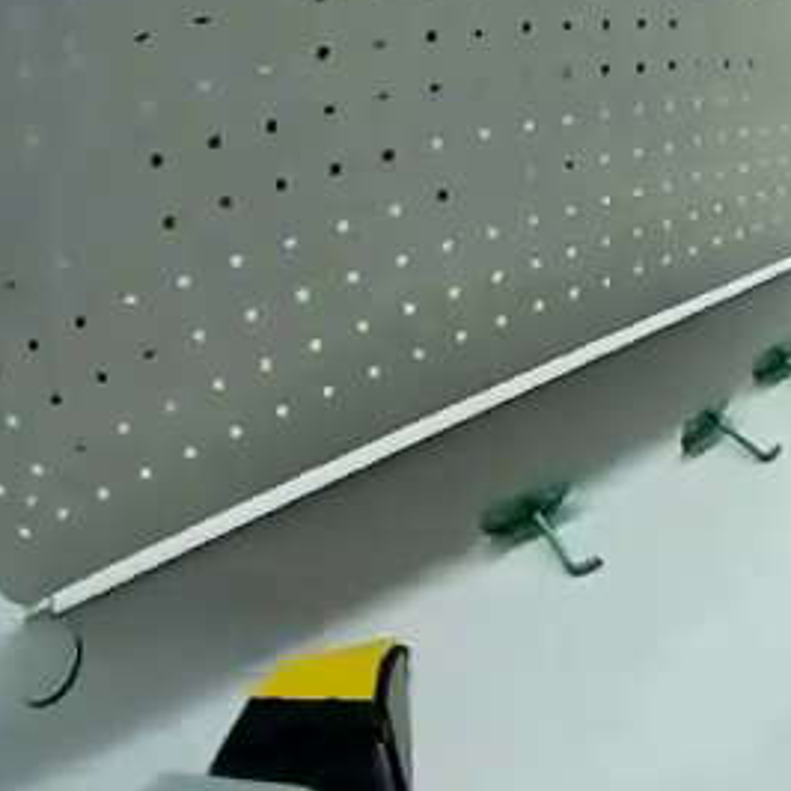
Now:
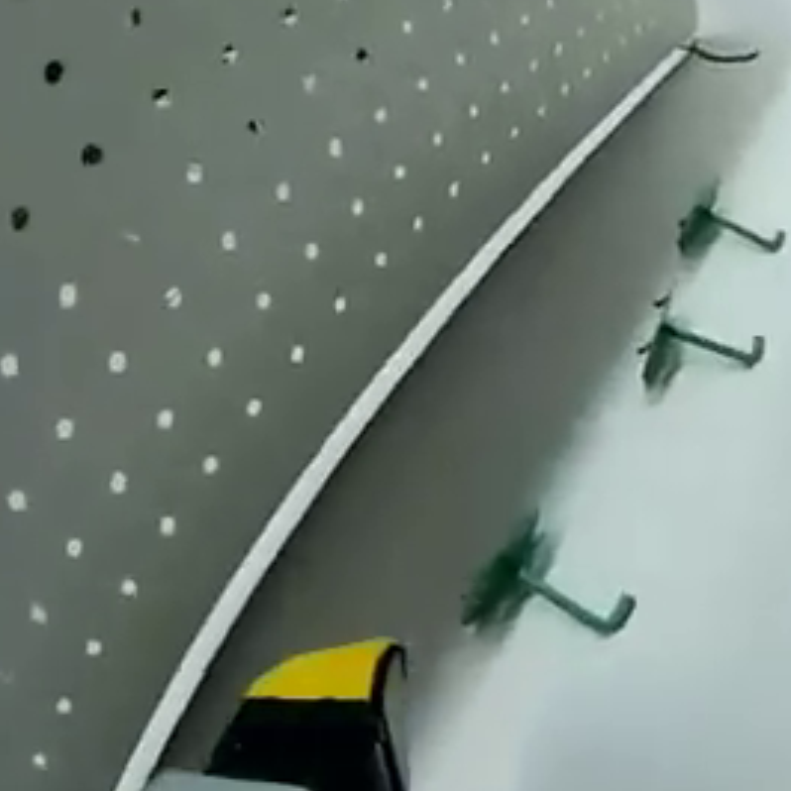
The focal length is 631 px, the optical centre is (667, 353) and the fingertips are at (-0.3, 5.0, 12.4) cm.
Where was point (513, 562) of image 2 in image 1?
[536, 505]
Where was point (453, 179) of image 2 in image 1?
[575, 286]
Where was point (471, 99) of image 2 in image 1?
[608, 232]
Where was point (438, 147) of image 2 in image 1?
[570, 258]
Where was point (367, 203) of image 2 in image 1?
[504, 277]
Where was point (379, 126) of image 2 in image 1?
[532, 226]
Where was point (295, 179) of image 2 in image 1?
[458, 240]
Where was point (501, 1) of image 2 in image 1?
[668, 161]
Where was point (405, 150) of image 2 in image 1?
[545, 250]
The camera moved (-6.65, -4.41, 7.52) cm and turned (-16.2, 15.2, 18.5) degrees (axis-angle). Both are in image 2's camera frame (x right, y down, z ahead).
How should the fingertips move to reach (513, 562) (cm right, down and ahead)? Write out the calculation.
Match in image 1: (536, 505)
Lens distortion: small
Without the rotation = (536, 505) rotated by (16.2, -15.2, -18.5) degrees = (388, 394)
Parallax in y = 394 - 562 = -168 px
Pixels from centre = 394 - 353 = 41 px
Depth = (focal length * move down - pixels from centre * move ahead) / parallax = (631 * (-4.41) - 41 * 7.52) / (-168) = (-2782.71 - 308.32) / (-168) = -3091.03 / (-168) = 18.4 cm
Right of the camera: about -4.8 cm
Down from the camera: about 6.5 cm
From the fingertips = (right, down, depth) - fingertips = (-4.8, 6.5, 18.4) - (-0.3, 5.0, 12.4) = (-4.5, 1.5, 6.0) cm
If I closed now, would that point be between the fingertips? no
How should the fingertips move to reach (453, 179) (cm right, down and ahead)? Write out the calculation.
Match in image 1: (575, 286)
Lens distortion: too large to triangulate
Depth by eye: about 25.7 cm
Right of the camera: about -9.4 cm
Down from the camera: about -7.6 cm
From the fingertips = (right, down, depth) - fingertips = (-9.4, -7.6, 25.7) - (-0.3, 5.0, 12.4) = (-9.1, -12.6, 13.3) cm
If I closed now, would that point be between the fingertips? no
